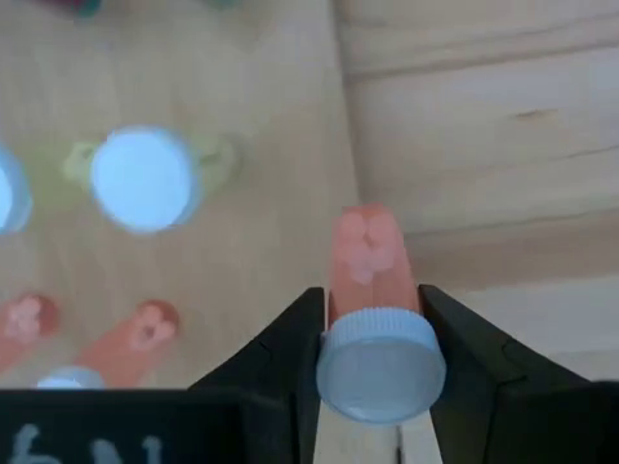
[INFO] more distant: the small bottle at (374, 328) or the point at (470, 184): The point at (470, 184).
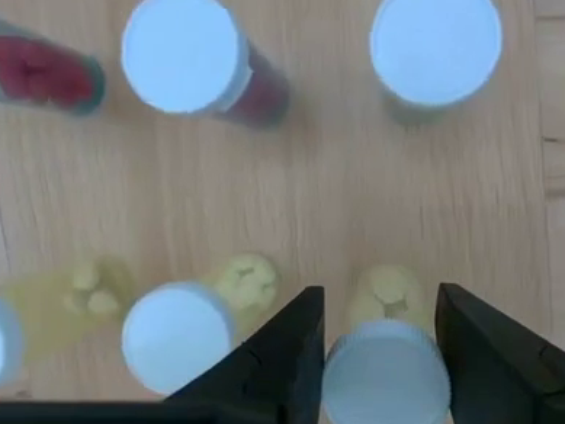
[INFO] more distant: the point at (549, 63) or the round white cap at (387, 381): The point at (549, 63).
